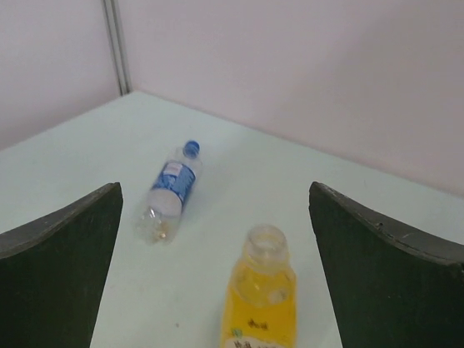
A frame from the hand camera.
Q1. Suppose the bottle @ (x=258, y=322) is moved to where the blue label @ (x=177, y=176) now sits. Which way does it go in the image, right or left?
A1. left

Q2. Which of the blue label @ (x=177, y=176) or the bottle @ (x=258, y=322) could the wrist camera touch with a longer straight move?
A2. the blue label

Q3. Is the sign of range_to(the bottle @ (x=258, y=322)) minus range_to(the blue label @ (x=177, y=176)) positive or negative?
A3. negative

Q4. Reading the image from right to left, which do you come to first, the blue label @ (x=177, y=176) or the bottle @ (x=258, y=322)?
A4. the bottle

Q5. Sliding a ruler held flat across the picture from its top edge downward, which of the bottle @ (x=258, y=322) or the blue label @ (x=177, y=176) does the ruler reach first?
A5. the blue label

